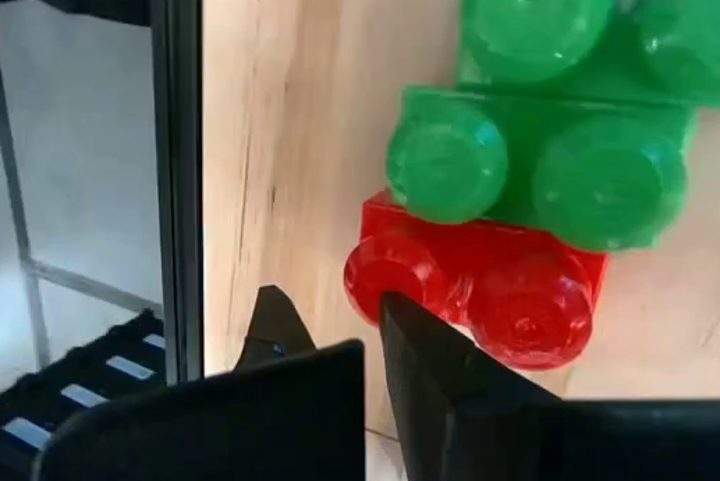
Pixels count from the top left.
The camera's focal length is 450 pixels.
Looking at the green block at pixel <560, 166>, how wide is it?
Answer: The real width of the green block at pixel <560, 166> is roughly 2.7 centimetres.
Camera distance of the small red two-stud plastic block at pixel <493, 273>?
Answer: The small red two-stud plastic block at pixel <493, 273> lies at roughly 10.2 centimetres from the camera.
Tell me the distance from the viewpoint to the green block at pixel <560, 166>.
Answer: The green block at pixel <560, 166> appears at a camera distance of 8.9 centimetres.
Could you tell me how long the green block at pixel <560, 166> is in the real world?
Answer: The overall length of the green block at pixel <560, 166> works out to 5.8 centimetres.
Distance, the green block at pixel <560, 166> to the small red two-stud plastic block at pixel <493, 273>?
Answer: The estimated distance from the small red two-stud plastic block at pixel <493, 273> to the green block at pixel <560, 166> is 2.8 centimetres.
